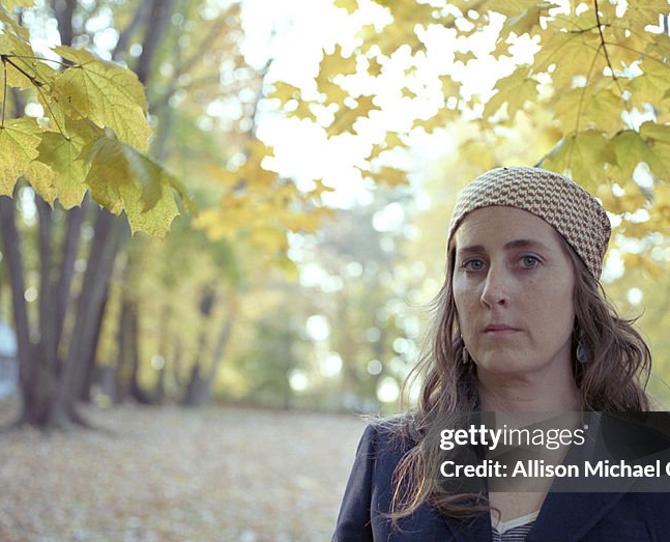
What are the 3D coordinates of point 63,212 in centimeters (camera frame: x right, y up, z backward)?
(-473, 101, -1491)

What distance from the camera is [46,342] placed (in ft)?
44.7

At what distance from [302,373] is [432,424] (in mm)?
35191

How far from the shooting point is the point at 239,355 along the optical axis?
1393 inches

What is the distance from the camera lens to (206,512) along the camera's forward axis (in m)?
9.59

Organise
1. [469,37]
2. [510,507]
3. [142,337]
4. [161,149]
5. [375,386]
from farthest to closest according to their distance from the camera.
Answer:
1. [375,386]
2. [142,337]
3. [161,149]
4. [469,37]
5. [510,507]

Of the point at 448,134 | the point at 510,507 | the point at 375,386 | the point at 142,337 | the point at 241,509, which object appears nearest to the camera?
the point at 510,507

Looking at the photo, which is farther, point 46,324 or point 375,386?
point 375,386

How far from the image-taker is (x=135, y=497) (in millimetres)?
9732

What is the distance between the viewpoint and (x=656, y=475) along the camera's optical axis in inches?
73.7

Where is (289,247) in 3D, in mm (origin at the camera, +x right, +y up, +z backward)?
(-230, 118, -4323)

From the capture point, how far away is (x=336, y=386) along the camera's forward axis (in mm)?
40055

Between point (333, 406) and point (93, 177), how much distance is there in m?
33.8

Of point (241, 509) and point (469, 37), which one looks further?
point (241, 509)

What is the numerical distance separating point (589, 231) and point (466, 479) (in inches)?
25.8

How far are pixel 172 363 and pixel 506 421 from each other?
32.9 meters

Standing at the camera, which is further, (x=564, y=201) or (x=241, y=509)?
(x=241, y=509)

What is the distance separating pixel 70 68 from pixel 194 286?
2438cm

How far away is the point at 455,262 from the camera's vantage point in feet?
6.99

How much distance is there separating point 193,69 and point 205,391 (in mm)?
11627

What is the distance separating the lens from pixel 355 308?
3670 centimetres

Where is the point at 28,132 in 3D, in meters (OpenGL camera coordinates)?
(-0.71, 0.32, -1.99)

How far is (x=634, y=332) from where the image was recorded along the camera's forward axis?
2.15m
